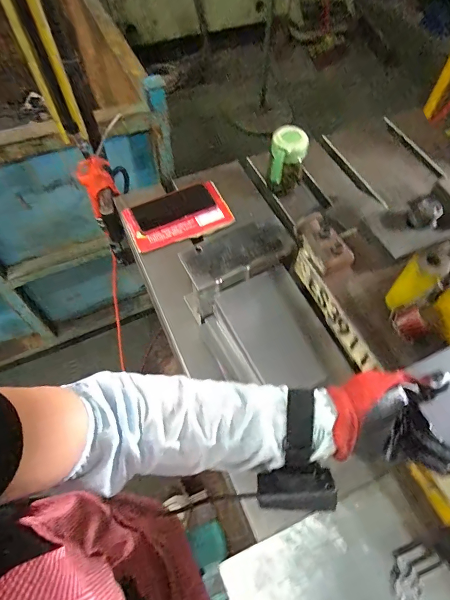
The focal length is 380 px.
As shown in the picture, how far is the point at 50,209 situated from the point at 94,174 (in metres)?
0.47

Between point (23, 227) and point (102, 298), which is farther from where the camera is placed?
point (102, 298)

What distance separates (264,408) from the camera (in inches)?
13.28

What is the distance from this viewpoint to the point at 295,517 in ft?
1.62

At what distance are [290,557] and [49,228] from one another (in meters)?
1.13

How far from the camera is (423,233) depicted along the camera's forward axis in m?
0.55

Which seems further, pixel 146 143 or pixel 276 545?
pixel 146 143

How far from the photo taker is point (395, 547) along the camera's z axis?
0.47 metres

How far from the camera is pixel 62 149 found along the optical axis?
942 millimetres

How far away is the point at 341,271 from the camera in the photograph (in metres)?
0.54

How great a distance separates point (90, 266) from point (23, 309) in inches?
11.70

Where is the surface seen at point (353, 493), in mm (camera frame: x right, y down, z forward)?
(173, 261, 504)

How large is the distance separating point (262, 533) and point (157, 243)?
0.51m

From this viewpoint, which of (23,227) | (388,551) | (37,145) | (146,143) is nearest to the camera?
(388,551)

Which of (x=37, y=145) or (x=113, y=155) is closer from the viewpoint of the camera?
(x=37, y=145)

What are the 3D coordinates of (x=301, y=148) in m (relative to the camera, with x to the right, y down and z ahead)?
(0.144, -0.285, 0.704)

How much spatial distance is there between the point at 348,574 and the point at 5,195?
110.5 cm

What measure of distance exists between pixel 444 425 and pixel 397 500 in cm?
21.5

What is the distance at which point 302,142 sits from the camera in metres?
0.71

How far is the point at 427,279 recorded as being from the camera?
44.1 cm

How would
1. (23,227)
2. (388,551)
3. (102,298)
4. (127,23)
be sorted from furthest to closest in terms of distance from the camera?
1. (127,23)
2. (102,298)
3. (23,227)
4. (388,551)

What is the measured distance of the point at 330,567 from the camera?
0.47 meters

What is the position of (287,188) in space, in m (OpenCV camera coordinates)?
(0.127, -0.227, 0.767)
